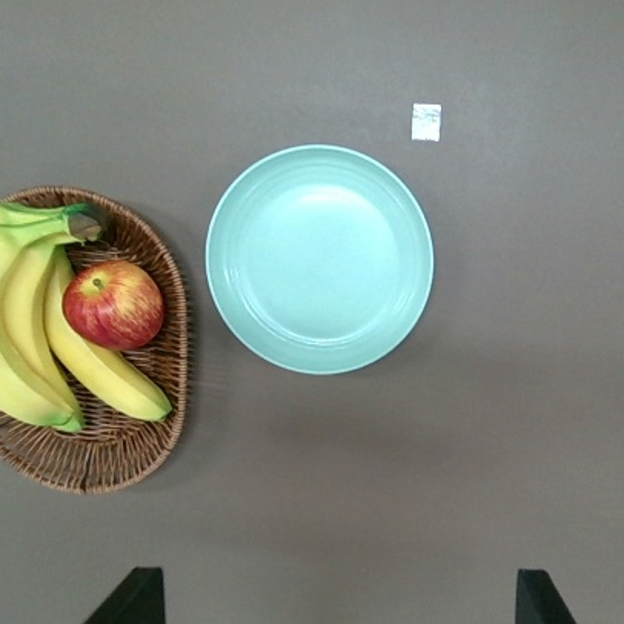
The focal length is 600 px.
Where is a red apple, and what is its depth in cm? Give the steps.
Position in the image: (114, 300)
Edges: (71, 282), (160, 326)
Size in the image = √((160 - 71)² + (326 - 282)²) = 99 px
Physical size ≈ 7.8 cm
Depth = focal length · physical size / size in the image = 600 · 7.8 / 99 = 47.3 cm
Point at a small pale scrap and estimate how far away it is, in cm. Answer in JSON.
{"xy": [428, 116], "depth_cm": 50.9}
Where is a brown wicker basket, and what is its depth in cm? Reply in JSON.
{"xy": [117, 451], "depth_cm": 57.1}
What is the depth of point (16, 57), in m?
0.505
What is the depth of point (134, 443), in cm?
56.8
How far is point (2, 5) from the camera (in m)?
0.497
